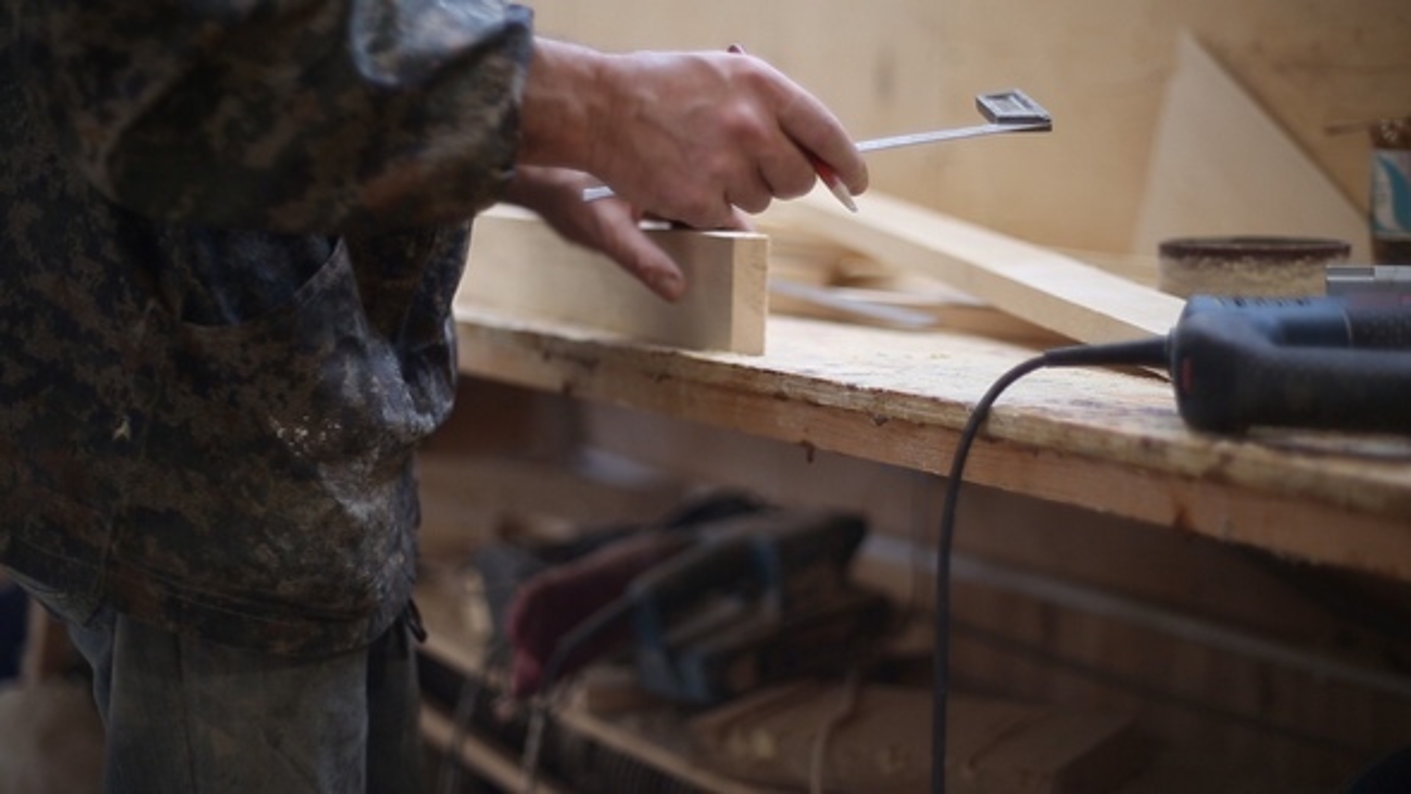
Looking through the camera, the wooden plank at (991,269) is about 1.4 m away.
